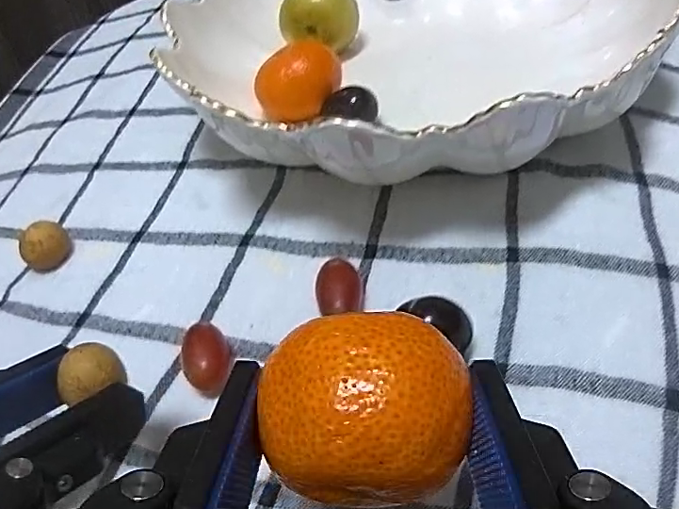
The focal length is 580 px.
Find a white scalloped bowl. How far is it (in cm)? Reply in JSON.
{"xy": [535, 22], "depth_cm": 33.8}
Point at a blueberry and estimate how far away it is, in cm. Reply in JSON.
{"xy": [347, 103], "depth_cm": 27.2}
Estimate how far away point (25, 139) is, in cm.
36.6
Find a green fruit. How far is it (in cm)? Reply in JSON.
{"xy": [315, 9], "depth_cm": 31.9}
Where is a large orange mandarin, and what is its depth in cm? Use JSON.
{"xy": [363, 401], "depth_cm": 9.7}
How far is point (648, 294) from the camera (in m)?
0.198
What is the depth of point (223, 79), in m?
0.314
